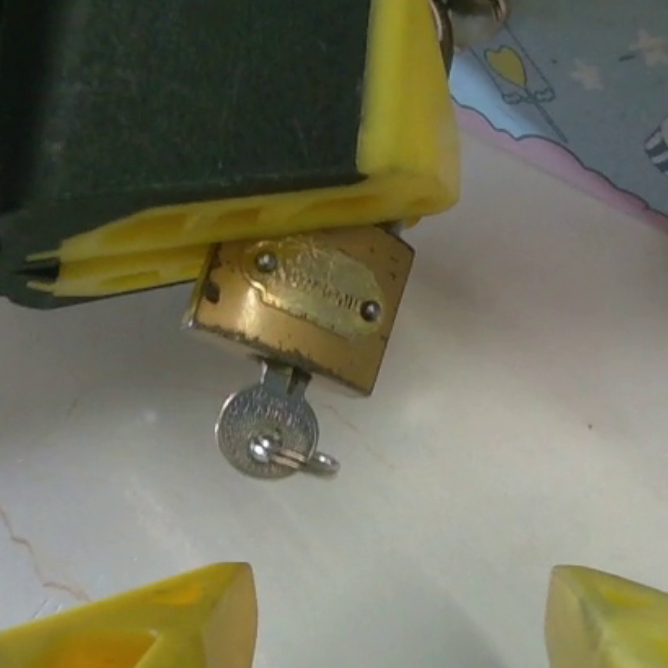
right or left: where does the key have to go to get to the pastel cartoon box near (659, 139)?
A) left
B) right
-> B) right
Getting the padlock to the pastel cartoon box near (659, 139) means moving it which way on screen, right or left?
A) right
B) left
-> A) right
Is it true that advancing the gripper 3cm would make its fingertips overshoot the key?
A) Yes
B) No
-> A) Yes
